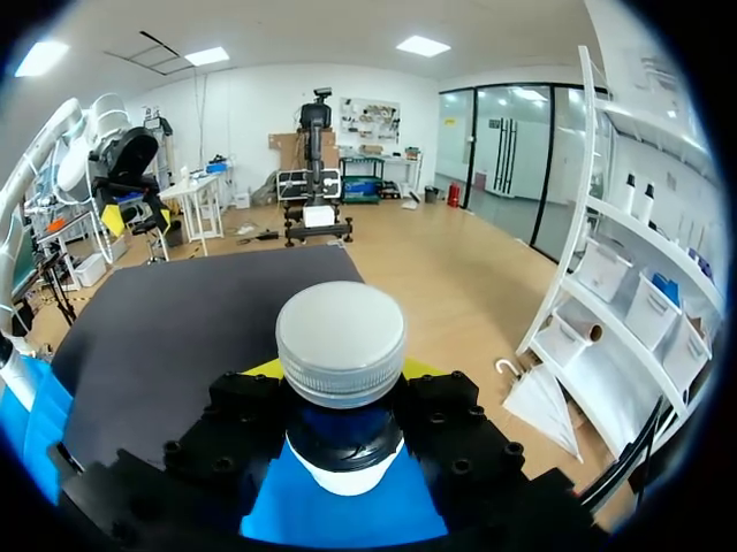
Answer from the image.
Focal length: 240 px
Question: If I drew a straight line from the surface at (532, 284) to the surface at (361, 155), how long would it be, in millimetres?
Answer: 3343 millimetres

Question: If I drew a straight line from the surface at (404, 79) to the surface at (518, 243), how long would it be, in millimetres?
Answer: 3563 millimetres

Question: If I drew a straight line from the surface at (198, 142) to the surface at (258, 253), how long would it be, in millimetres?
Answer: 4027 millimetres

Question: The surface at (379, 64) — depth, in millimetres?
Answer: 3176 millimetres

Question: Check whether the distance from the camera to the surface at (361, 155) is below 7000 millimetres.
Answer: yep

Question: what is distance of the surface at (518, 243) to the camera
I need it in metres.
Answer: 2.763 metres

